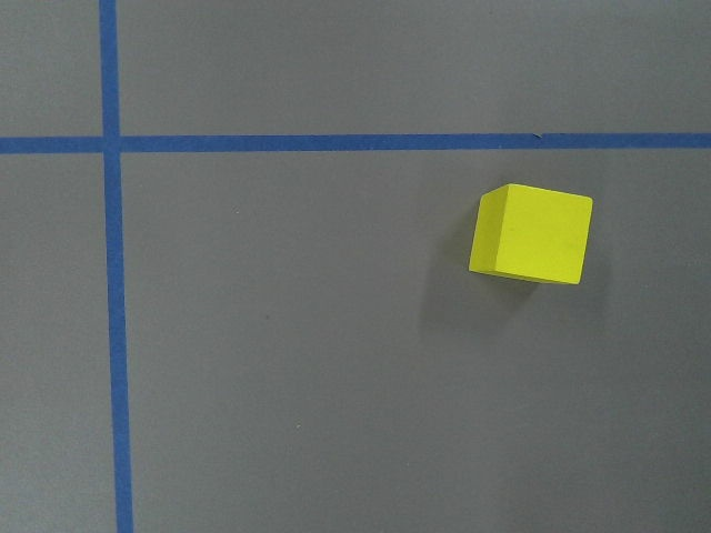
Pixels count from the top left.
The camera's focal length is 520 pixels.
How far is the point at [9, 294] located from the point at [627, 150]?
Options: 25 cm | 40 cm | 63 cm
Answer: 40 cm
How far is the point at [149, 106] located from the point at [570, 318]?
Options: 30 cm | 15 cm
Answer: 30 cm
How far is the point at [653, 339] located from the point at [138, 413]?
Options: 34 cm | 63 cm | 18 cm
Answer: 34 cm
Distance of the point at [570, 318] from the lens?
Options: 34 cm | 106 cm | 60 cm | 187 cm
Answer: 34 cm
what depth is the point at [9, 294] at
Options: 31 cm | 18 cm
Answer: 31 cm
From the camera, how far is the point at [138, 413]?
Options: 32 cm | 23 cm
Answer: 32 cm
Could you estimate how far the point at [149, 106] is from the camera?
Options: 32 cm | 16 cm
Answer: 32 cm
